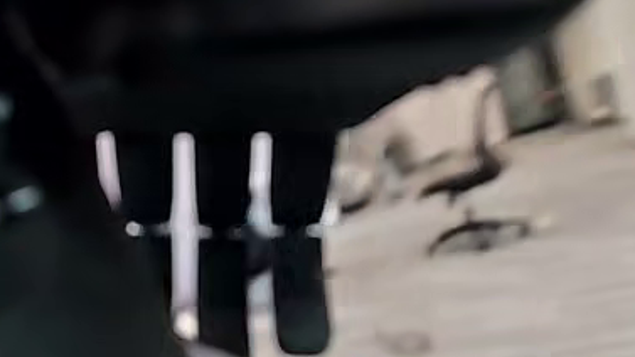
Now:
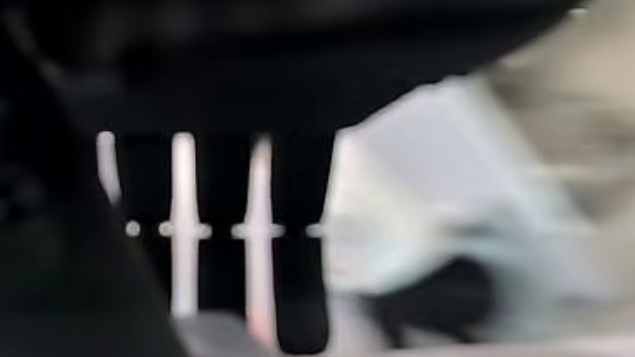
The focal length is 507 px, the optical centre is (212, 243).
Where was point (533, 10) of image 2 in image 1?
on the gripper
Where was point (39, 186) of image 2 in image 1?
on the gripper
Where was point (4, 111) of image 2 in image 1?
on the gripper
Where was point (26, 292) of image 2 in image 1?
on the gripper
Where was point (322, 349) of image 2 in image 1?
on the gripper
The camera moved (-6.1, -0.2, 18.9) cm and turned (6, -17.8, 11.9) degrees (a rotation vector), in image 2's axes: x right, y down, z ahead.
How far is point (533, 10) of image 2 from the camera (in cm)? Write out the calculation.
In image 1: it moves with the camera, so can't triangulate
Depth by eye ≈ 6.2 cm
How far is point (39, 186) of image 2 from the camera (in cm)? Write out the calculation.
In image 1: it moves with the camera, so can't triangulate
Depth by eye ≈ 5.5 cm
